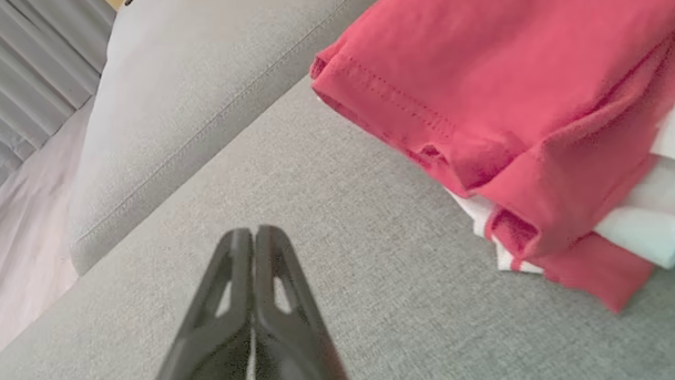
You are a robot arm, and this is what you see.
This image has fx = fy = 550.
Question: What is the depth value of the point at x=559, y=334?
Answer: 0.174m

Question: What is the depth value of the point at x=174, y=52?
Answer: 0.830m

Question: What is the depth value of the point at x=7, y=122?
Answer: 3.533m

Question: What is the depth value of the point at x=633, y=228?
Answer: 0.167m

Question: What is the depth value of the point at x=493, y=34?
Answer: 0.208m

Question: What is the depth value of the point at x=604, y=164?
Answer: 0.175m

